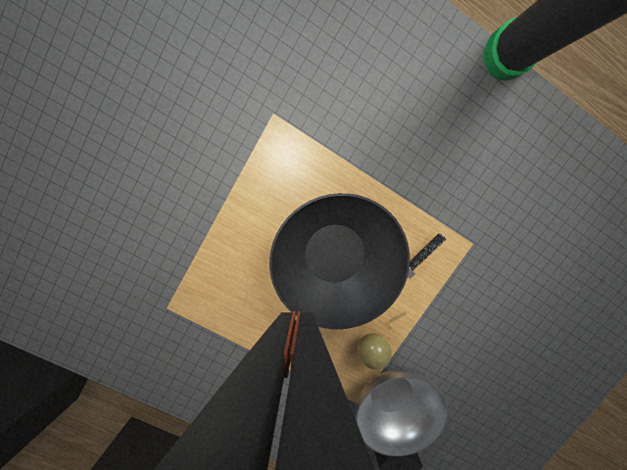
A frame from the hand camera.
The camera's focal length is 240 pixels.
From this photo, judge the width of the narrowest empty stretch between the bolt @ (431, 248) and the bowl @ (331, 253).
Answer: 3 centimetres
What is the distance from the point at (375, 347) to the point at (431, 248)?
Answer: 22 centimetres
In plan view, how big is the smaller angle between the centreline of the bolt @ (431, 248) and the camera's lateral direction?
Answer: 46°
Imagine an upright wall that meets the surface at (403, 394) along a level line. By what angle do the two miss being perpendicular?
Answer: 0°
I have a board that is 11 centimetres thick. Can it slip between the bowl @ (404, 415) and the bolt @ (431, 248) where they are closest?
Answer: yes
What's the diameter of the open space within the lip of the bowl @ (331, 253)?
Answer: 23 centimetres
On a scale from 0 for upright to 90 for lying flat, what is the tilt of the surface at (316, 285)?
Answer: 47°
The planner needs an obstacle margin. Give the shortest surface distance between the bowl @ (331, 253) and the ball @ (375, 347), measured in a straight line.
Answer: 6 centimetres
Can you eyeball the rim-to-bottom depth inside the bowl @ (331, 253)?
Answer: 7 centimetres
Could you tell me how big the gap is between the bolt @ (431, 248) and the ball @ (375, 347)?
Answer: 13 centimetres
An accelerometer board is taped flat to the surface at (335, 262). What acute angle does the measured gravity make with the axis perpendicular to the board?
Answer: 0°
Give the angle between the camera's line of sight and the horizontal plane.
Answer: 80°
